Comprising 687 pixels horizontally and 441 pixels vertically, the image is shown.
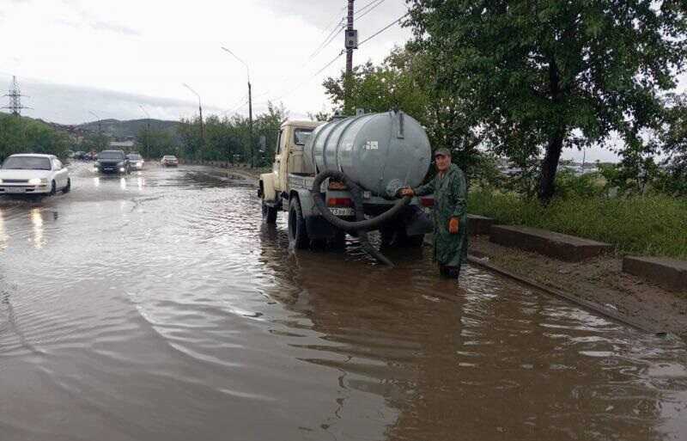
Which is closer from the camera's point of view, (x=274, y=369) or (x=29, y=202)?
(x=274, y=369)

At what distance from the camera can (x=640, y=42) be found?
9609mm

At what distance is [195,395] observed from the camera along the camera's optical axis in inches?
147

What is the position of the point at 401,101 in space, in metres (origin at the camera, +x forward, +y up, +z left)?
(14.48, 3.27, -1.60)

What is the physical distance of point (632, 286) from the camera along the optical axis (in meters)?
6.75

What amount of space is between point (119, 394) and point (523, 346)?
3467 mm

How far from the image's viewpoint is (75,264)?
309 inches

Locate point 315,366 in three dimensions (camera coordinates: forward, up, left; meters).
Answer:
(4.31, -1.20, 0.23)

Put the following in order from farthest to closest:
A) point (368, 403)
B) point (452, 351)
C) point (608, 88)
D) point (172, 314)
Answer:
point (608, 88) → point (172, 314) → point (452, 351) → point (368, 403)

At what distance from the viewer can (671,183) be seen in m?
12.8

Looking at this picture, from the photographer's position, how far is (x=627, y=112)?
10.2 m

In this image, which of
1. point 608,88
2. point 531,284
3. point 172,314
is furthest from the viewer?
point 608,88

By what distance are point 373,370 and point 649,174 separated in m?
11.8

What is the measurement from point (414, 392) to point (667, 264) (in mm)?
4513

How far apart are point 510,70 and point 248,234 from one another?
6.18 m

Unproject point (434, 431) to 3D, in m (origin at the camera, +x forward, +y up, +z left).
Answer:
(3.32, -1.34, -0.58)

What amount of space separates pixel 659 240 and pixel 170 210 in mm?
12242

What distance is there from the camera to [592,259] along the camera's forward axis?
315 inches

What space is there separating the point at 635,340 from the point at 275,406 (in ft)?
12.0

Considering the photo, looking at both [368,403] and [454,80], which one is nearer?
[368,403]

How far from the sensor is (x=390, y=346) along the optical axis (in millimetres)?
4801

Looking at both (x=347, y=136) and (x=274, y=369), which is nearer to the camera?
(x=274, y=369)

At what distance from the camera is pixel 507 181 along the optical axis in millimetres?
13883
